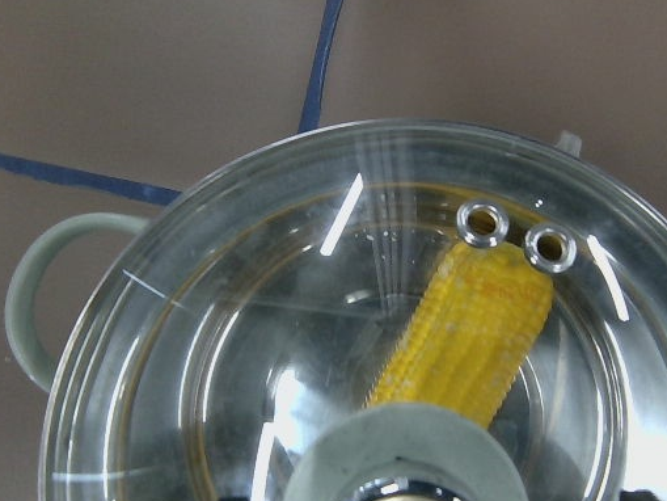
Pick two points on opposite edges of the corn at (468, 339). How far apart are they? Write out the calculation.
True span: about 4.7 cm
Edge pixels: (415, 311), (518, 366)
Span in the image = sqrt((518 - 415)^2 + (366 - 311)^2) = 117 px
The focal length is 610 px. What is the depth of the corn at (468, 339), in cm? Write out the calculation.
Distance from the camera = focal length * true span / span in the image = 610 * 4.7 / 117 = 24.5 cm
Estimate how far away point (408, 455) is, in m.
0.162
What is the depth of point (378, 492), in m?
0.145
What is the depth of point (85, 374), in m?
0.207
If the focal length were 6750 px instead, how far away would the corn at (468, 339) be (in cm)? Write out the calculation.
Distance from the camera = focal length * true span / span in the image = 6750 * 4.7 / 117 = 271.2 cm
